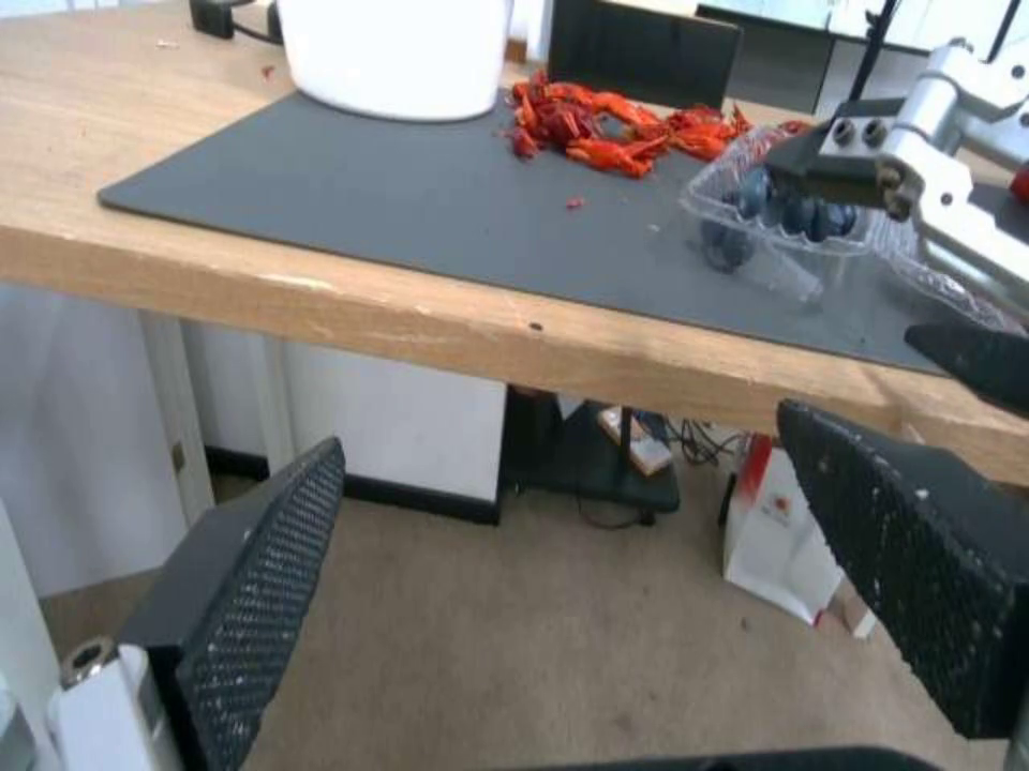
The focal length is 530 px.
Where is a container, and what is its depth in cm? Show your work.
Location: (405, 60)
Endpoints: (288, 60), (503, 60)
Apparent size = 503 - 288 = 215 px
Actual size: about 18.2 cm
Depth = focal length * actual size / apparent size = 530 * 18.2 / 215 = 44.9 cm
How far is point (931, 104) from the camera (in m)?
0.20
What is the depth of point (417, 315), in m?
0.23
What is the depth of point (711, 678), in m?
1.02
